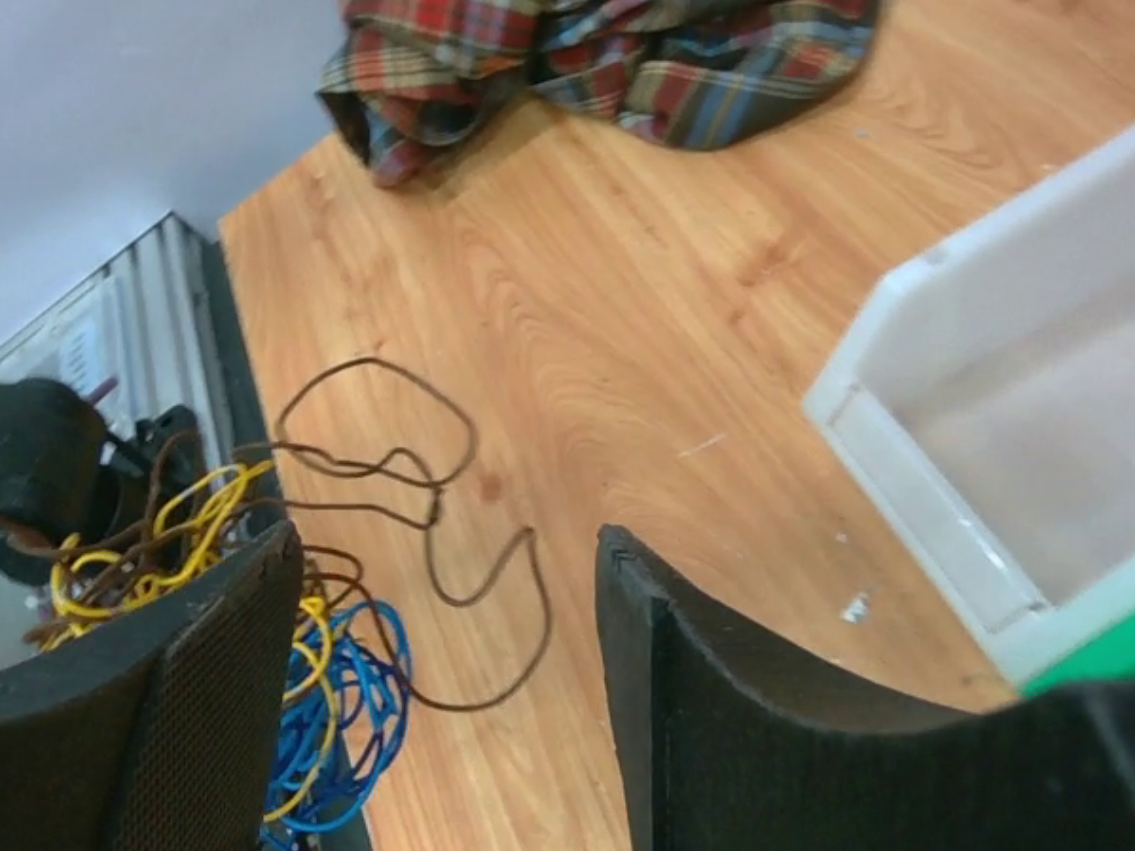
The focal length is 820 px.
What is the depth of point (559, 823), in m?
0.32
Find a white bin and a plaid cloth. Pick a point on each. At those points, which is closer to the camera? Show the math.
White bin: pixel (1050, 398), depth ≈ 30.1 cm
Plaid cloth: pixel (700, 63), depth ≈ 43.0 cm
Depths: 30.1 < 43.0
Closer to the camera: white bin
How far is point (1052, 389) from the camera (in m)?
0.30
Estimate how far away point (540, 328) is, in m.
0.43
